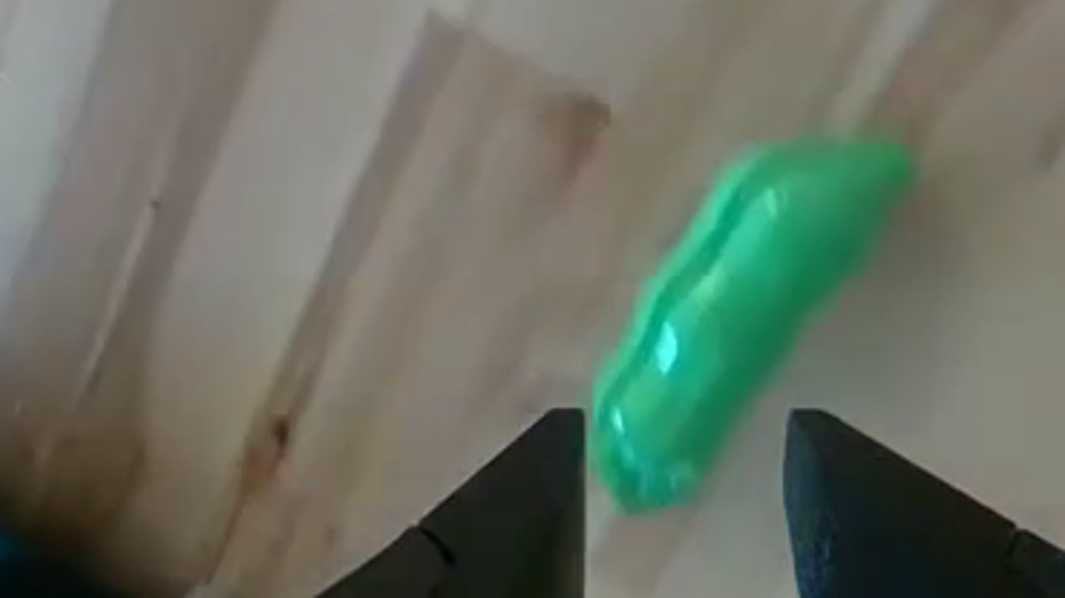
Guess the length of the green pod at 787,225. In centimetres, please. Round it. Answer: 8
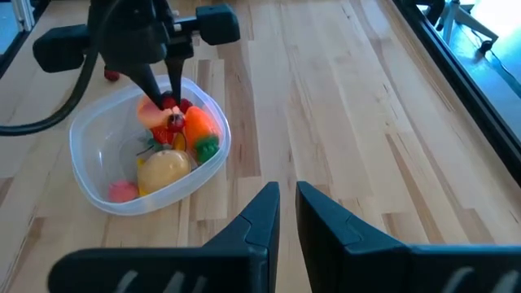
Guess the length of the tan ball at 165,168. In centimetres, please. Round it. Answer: 6
